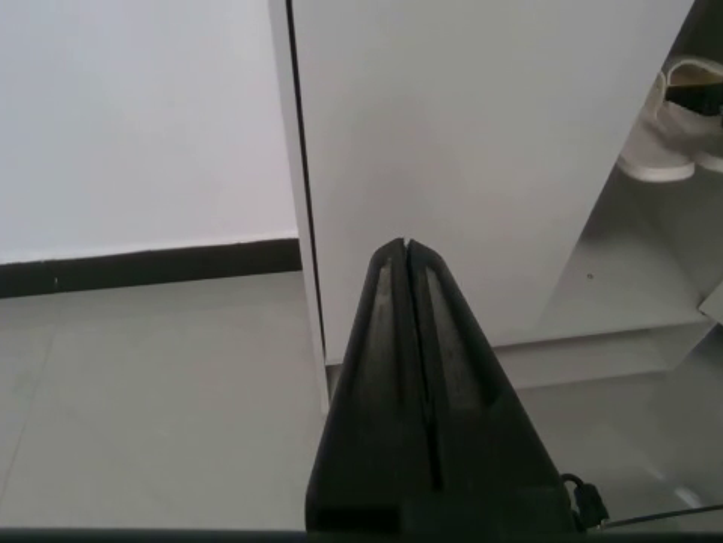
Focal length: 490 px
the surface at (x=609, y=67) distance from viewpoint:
359 millimeters
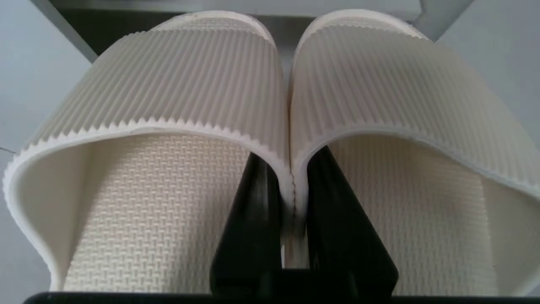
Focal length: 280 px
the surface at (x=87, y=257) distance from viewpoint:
115 millimeters
